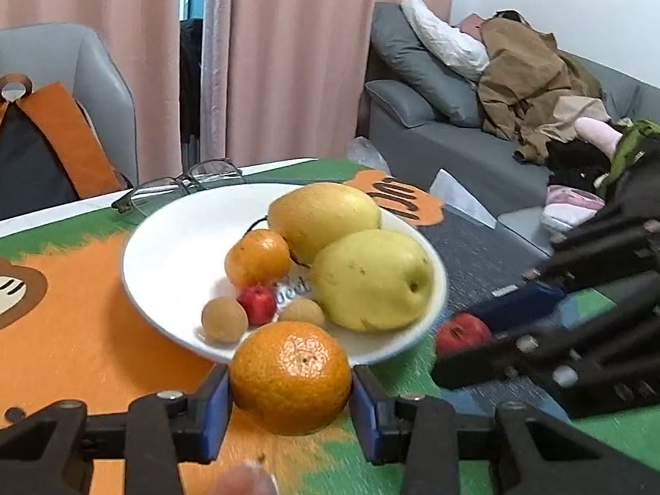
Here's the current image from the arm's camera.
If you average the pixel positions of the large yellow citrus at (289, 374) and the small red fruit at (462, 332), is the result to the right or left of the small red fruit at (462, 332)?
Left
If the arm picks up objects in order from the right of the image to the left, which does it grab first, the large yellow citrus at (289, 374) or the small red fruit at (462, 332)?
The small red fruit
